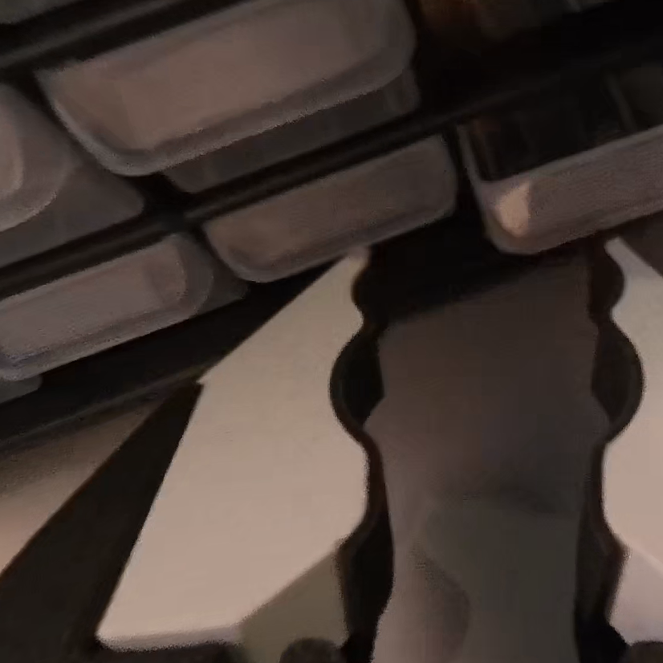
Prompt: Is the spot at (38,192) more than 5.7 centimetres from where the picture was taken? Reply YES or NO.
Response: YES.

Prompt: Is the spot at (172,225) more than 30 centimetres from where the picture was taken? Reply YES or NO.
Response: NO.

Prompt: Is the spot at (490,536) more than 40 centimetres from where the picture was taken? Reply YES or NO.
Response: NO.

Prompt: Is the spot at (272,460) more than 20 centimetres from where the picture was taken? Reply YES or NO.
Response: NO.

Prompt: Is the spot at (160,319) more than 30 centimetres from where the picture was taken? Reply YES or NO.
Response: NO.

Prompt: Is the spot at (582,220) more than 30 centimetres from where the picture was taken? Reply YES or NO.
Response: NO.

